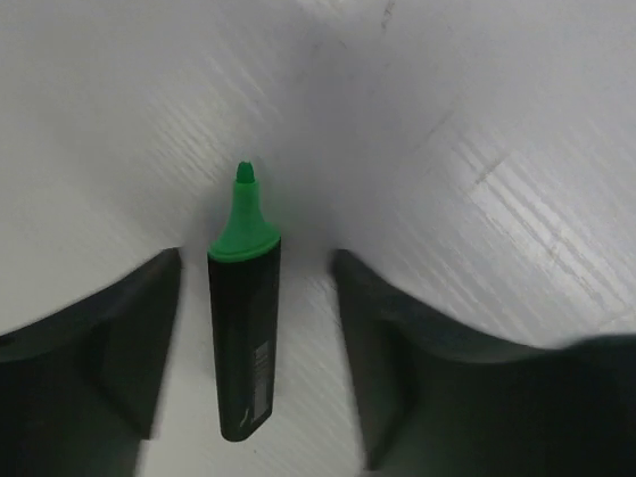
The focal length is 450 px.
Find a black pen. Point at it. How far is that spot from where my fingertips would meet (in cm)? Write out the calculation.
Where the fingertips would meet: pixel (257, 258), depth ≈ 14.9 cm
Black pen: pixel (244, 329), depth ≈ 13.7 cm
Forward = object depth - fingertip depth = 13.7 - 14.9 = -1.2 cm
Right of the fingertips ≈ -0.4 cm
Down from the fingertips ≈ 2.1 cm
Distance = √(forward² + right² + down²) = √((-1.2)² + (-0.4)² + 2.1²) = 2.5 cm
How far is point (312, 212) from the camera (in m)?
0.142
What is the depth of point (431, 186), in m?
0.133
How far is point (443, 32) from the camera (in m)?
0.119
